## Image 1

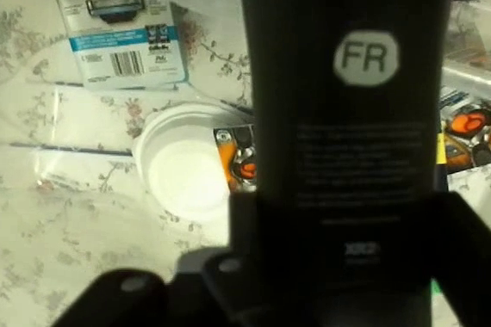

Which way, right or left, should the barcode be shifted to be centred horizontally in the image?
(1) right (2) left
(1) right
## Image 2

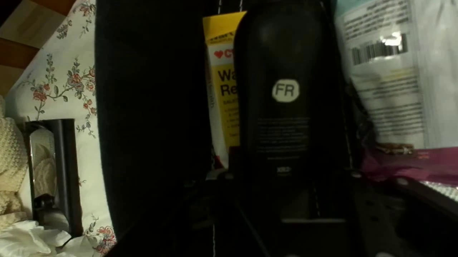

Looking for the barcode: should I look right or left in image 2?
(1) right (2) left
(1) right
